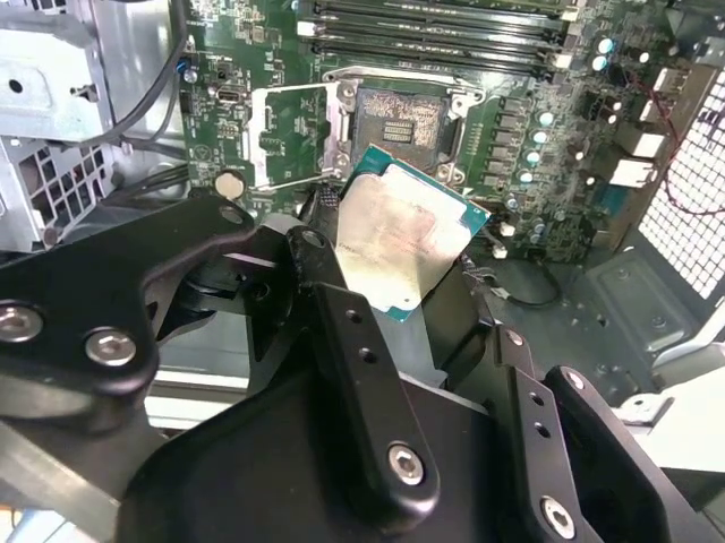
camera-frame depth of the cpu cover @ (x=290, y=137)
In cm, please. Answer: That's 30.2cm.
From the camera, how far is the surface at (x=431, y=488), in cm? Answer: Roughly 6.1cm from the viewpoint.
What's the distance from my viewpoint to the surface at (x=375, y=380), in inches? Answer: About 2.9in from the camera.
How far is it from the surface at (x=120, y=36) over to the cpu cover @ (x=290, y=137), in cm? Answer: About 12.1cm.
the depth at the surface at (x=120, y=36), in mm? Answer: The surface at (x=120, y=36) sits about 280mm away.
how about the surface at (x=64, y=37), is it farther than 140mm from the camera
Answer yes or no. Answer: Yes
